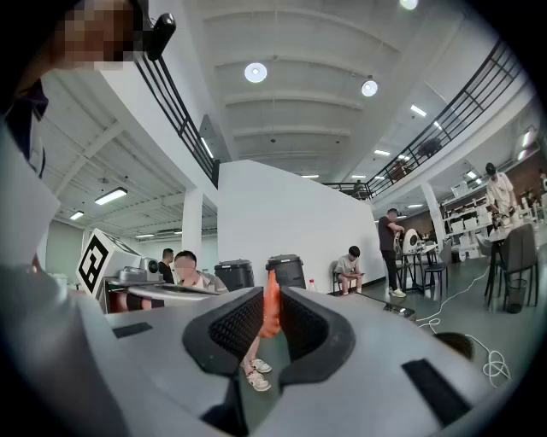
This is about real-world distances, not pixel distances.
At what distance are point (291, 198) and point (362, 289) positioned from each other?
2.584 meters

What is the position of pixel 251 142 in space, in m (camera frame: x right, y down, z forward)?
(-0.936, -3.320, 4.894)

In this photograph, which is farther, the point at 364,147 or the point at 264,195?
the point at 364,147

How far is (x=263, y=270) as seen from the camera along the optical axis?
2407mm

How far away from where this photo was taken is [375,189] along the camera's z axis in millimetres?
4968

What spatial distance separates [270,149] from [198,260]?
17.798 feet

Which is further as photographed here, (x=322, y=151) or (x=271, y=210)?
(x=322, y=151)

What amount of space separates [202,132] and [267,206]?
163.75 inches

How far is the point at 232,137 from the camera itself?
4.321m

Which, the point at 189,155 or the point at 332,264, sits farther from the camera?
the point at 332,264

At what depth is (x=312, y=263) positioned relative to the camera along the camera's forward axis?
2.492 meters

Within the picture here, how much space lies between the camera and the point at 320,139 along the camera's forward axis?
5.099 metres

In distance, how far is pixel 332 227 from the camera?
2.707 meters

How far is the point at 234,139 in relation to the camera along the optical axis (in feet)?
15.215

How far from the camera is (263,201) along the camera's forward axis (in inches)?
109.33

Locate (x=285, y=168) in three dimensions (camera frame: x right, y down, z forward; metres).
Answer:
(0.605, -2.864, 6.743)

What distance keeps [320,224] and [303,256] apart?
2.561 ft
